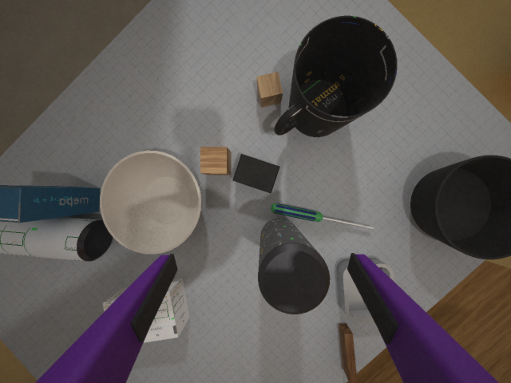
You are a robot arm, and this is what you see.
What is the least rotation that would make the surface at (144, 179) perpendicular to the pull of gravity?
44°
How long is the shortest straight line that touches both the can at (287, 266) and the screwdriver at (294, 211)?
0.004 m
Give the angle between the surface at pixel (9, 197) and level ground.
0°
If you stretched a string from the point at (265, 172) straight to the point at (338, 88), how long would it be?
0.157 m
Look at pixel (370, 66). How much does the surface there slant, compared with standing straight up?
4°
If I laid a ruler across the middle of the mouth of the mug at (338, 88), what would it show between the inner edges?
0.090 m
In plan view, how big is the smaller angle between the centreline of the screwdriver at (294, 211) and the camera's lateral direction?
11°
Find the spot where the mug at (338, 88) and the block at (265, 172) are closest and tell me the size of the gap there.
0.035 m
